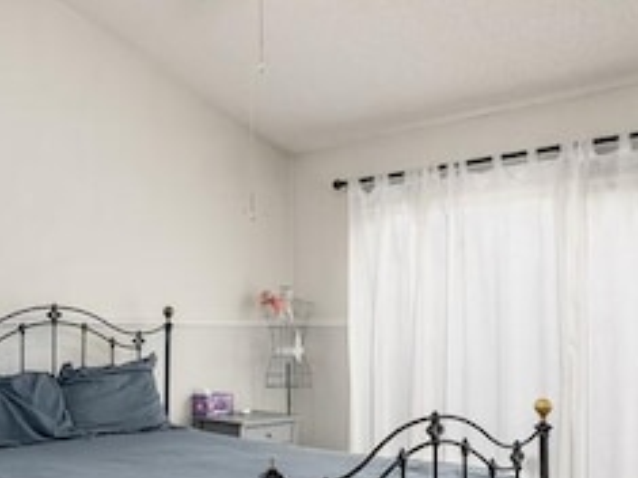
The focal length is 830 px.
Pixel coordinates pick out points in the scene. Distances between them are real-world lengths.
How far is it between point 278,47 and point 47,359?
205cm

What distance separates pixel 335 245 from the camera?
5540 mm

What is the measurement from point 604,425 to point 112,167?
2.89 m

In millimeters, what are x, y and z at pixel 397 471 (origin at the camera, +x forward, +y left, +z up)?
(2872, -258, -801)

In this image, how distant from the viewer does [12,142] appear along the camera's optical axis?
4.11m

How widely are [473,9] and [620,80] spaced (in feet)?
3.08

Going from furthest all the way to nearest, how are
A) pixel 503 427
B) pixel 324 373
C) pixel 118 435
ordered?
pixel 324 373, pixel 503 427, pixel 118 435

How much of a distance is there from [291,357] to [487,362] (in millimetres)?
1330

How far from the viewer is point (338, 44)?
449cm

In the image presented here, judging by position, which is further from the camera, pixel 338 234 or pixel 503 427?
pixel 338 234

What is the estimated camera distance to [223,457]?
3376 mm

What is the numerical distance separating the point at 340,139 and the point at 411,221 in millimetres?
788

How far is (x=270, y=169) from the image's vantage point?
5.70 meters

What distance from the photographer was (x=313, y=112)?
205 inches

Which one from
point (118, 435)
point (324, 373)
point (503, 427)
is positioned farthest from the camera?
point (324, 373)

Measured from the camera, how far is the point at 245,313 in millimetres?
5394

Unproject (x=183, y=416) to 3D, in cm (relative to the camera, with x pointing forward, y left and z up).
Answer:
(487, 82, -107)

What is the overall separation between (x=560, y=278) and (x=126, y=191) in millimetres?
2368

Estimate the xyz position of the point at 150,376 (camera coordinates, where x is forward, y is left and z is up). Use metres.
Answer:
(4.32, 0.91, -0.73)

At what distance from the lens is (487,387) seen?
4.72 meters

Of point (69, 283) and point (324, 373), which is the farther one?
point (324, 373)

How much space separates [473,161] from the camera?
16.2 feet

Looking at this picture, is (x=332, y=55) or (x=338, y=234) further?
(x=338, y=234)
